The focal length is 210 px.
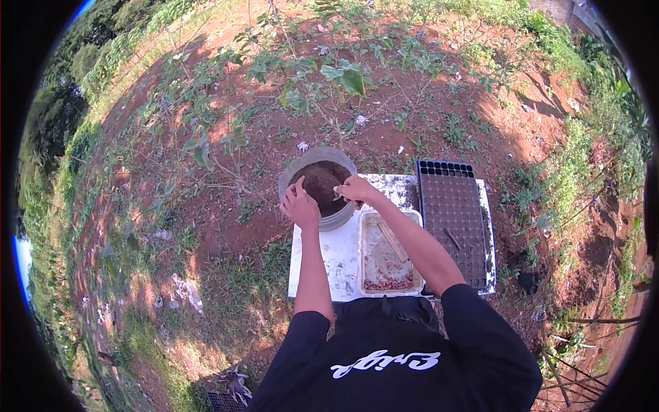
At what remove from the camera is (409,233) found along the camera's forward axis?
408mm

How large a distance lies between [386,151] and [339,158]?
1.07 m

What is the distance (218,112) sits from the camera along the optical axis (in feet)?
6.89

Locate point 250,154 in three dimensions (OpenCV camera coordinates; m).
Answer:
(-0.847, -0.511, 1.872)

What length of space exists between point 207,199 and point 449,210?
2.06 meters

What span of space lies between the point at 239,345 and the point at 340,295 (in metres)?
1.33

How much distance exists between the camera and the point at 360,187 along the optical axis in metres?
0.51

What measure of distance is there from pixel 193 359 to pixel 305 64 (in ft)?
8.29

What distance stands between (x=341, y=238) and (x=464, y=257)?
471 mm

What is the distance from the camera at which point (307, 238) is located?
20.58 inches

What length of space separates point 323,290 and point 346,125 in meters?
1.68

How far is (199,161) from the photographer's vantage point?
21.24 inches

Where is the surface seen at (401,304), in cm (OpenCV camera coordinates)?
(17.0, 25.8, 49.8)

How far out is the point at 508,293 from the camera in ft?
3.76

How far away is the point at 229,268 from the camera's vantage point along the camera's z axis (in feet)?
4.95

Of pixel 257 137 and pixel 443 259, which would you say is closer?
pixel 443 259

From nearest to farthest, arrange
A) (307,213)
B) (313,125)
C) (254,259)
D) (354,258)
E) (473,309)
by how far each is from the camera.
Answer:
1. (473,309)
2. (307,213)
3. (354,258)
4. (254,259)
5. (313,125)

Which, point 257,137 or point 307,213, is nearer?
point 307,213

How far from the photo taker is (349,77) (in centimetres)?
40.3

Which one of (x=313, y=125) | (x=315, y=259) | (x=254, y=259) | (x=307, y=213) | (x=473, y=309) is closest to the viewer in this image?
(x=473, y=309)

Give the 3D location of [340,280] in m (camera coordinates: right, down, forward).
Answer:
(0.010, 0.258, 0.720)

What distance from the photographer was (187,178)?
6.196ft
